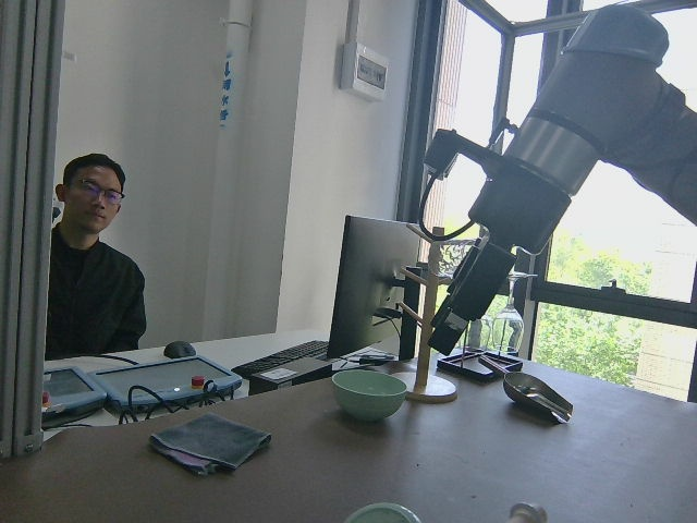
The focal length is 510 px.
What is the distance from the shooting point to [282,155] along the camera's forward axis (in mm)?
2586

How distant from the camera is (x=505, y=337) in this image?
137.0 centimetres

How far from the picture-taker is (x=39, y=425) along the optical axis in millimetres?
640

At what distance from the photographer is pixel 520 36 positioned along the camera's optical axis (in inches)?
56.60

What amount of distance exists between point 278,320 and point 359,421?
1831 mm

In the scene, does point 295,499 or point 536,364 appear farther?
point 536,364

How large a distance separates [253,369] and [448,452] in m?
0.707

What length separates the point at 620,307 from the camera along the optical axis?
8.528 ft

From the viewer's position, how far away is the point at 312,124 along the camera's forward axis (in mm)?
2638

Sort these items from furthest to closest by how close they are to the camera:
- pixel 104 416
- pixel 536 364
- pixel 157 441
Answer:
1. pixel 536 364
2. pixel 104 416
3. pixel 157 441

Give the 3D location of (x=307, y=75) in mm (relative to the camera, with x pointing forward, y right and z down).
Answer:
(2560, -209, -953)

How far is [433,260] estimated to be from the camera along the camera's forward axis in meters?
1.023

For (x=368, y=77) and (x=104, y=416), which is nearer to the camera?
(x=104, y=416)

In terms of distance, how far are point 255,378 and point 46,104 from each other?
0.724 metres

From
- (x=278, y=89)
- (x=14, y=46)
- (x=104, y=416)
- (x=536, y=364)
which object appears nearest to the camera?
(x=14, y=46)

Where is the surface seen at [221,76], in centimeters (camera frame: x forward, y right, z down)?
(268.9, -67.6, -99.6)

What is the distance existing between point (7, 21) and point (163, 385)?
80.0 centimetres

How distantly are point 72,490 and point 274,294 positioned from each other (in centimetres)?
207.7

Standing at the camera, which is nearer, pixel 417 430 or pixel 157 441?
pixel 157 441

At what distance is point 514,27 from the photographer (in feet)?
4.684

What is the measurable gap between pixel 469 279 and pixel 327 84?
8.065 feet

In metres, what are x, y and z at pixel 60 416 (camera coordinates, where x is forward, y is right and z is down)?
(0.958, -0.547, 0.289)

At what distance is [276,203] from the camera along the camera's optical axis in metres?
2.617
